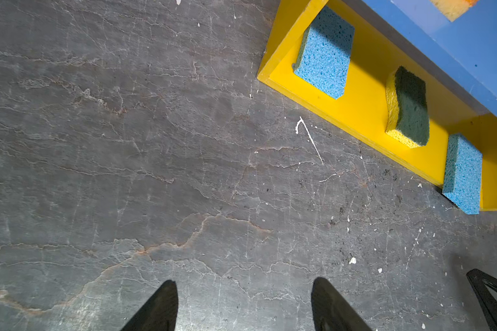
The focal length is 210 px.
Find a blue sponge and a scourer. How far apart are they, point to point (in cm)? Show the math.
Blue sponge: at (323, 60), depth ≈ 28.9 cm
Scourer: at (405, 91), depth ≈ 33.3 cm
Difference across the image ≈ 14.8 cm
Depth difference = 33.3 - 28.9 = 4.4 cm
Distance = √(difference across the image² + depth difference²) = √(14.8² + 4.4²) = 15.4 cm
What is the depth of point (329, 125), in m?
0.309
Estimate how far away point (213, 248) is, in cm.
22.1
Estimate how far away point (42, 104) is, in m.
0.187
